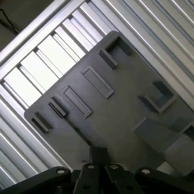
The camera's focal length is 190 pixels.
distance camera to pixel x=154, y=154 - 310 millimeters
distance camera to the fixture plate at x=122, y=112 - 304 millimeters
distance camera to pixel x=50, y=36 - 305 millimeters
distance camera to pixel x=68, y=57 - 307 millimeters
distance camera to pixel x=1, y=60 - 299 millimeters
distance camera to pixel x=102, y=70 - 301 millimeters
